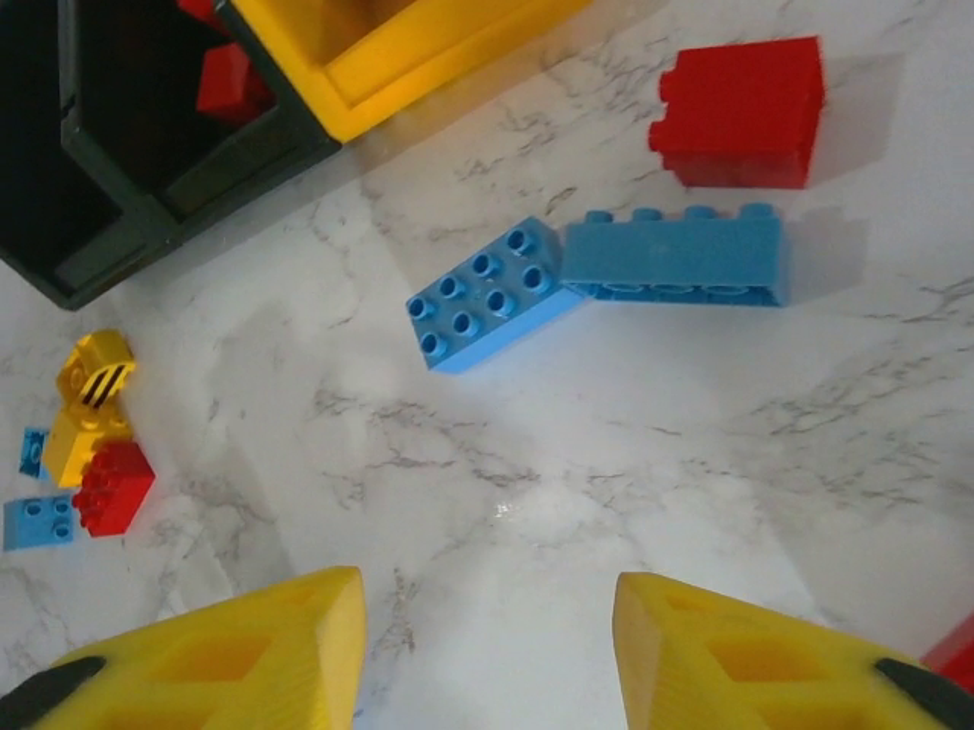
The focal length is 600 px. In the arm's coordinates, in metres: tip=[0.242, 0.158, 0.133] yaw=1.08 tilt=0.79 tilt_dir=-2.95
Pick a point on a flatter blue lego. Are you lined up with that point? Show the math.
Flatter blue lego: pixel (506, 289)
Going straight down, the gripper lands at: (691, 530)
Gap right in the picture ≈ -0.056 m
Gap up in the picture ≈ 0.083 m
Picture right, in the arm's axes = (cos(yaw), sin(yaw)) = (cos(1.08), sin(1.08)) = (0.471, 0.882)
Picture up, in the arm's axes = (-sin(yaw), cos(yaw)) = (-0.882, 0.471)
Move = gap right × picture right + gap up × picture up = -0.056 × (0.471, 0.882) + 0.083 × (-0.882, 0.471) = (-0.100, -0.010) m
Goal = tip + move = (0.242, 0.158) + (-0.100, -0.010) = (0.142, 0.148) m
Distance to move = √((-0.100)² + (-0.010)²) = 0.100 m
Lined up (within 0.02 m)? 0.100 ≥ 0.02, so no
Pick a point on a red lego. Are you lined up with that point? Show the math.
Red lego: pixel (738, 128)
Going straight down, the gripper lands at: (691, 530)
Gap right in the picture ≈ 0.027 m
Gap up in the picture ≈ 0.114 m
Picture right, in the arm's axes = (cos(yaw), sin(yaw)) = (cos(1.08), sin(1.08)) = (0.471, 0.882)
Picture up, in the arm's axes = (-sin(yaw), cos(yaw)) = (-0.882, 0.471)
Move = gap right × picture right + gap up × picture up = 0.027 × (0.471, 0.882) + 0.114 × (-0.882, 0.471) = (-0.088, 0.078) m
Goal = tip + move = (0.242, 0.158) + (-0.088, 0.078) = (0.154, 0.236) m
Distance to move = √((-0.088)² + 0.078²) = 0.118 m
Lined up (within 0.02 m)? 0.118 ≥ 0.02, so no
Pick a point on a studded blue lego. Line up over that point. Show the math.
Studded blue lego: pixel (38, 520)
Going straight down, the gripper lands at: (691, 530)
Gap right in the picture ≈ -0.408 m
Gap up in the picture ≈ -0.017 m
Picture right, in the arm's axes = (cos(yaw), sin(yaw)) = (cos(1.08), sin(1.08)) = (0.471, 0.882)
Picture up, in the arm's axes = (-sin(yaw), cos(yaw)) = (-0.882, 0.471)
Move = gap right × picture right + gap up × picture up = -0.408 × (0.471, 0.882) + (-0.017) × (-0.882, 0.471) = (-0.177, -0.368) m
Goal = tip + move = (0.242, 0.158) + (-0.177, -0.368) = (0.065, -0.210) m
Distance to move = √((-0.177)² + (-0.368)²) = 0.408 m
Lined up already (within 0.02 m)? 0.408 ≥ 0.02, so no
